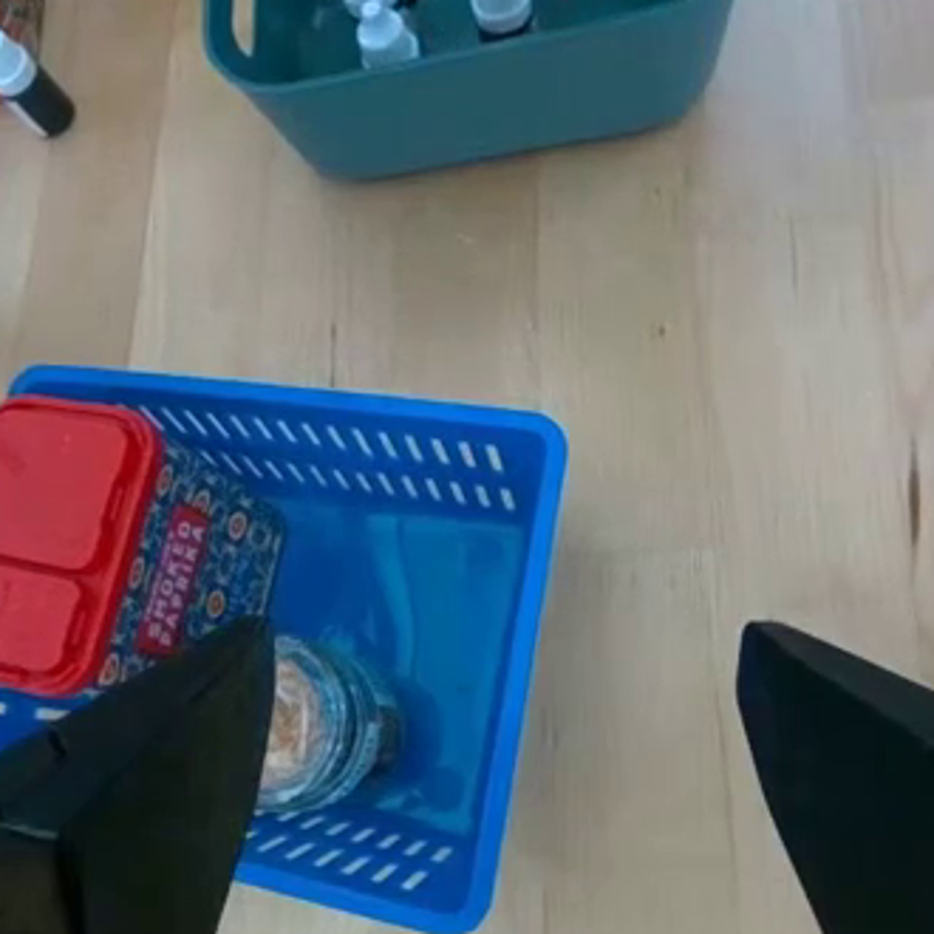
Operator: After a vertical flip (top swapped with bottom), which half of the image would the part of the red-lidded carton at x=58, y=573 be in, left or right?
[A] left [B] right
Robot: A
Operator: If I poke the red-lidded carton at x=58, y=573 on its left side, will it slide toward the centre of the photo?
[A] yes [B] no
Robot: A
